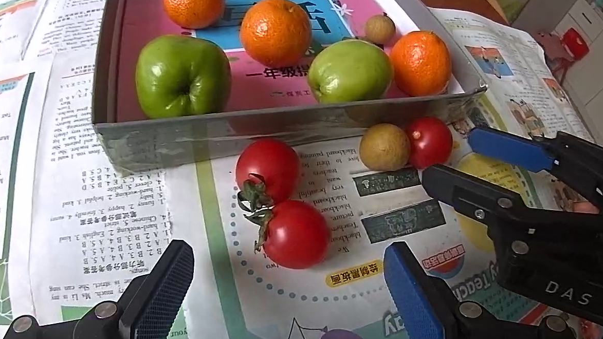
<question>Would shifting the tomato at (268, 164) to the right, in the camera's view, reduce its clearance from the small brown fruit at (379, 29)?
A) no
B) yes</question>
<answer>B</answer>
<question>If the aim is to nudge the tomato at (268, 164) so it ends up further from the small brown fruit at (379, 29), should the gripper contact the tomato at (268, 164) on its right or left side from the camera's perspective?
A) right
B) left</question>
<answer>A</answer>
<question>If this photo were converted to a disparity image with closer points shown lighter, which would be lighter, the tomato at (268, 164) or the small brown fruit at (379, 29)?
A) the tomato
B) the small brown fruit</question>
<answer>A</answer>
